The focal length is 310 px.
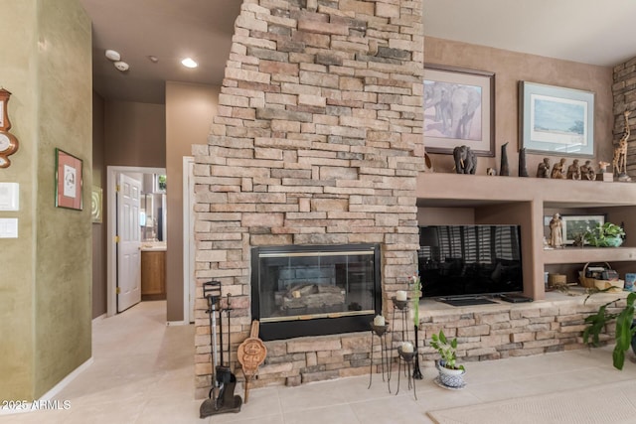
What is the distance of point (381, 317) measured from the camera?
2.04 metres

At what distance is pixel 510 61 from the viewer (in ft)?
10.3

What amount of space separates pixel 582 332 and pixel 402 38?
2916 millimetres

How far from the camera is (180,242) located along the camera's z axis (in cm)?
362

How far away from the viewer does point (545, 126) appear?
321 centimetres

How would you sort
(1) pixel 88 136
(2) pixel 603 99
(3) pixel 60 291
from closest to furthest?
1. (3) pixel 60 291
2. (1) pixel 88 136
3. (2) pixel 603 99

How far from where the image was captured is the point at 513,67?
314 cm

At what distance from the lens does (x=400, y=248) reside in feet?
7.60

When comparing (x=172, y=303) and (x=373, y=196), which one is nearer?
(x=373, y=196)

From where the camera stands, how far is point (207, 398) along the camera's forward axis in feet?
6.35

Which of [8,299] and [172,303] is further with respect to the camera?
[172,303]

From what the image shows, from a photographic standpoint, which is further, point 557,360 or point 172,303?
point 172,303

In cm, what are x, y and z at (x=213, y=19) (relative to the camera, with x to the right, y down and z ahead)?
(-85, -156, 249)

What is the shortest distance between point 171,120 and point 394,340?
3230 mm

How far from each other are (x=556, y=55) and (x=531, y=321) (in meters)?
2.74

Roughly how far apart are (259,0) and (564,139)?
3315mm

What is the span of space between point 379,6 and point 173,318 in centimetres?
369

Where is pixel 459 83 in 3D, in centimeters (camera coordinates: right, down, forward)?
(136, -123, 296)

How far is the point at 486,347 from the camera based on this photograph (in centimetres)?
246

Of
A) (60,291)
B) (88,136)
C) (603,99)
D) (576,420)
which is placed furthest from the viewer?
(603,99)

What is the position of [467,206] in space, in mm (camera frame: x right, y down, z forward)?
(1491, -59, 3076)

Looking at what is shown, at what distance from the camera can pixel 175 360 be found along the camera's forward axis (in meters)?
2.54

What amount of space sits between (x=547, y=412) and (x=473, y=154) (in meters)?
1.91
